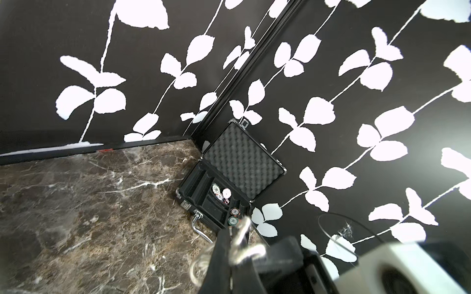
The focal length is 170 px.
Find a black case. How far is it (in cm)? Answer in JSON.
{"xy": [236, 163], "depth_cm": 69.7}
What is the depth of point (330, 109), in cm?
59.1
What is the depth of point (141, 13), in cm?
32.9
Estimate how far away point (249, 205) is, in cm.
72.3
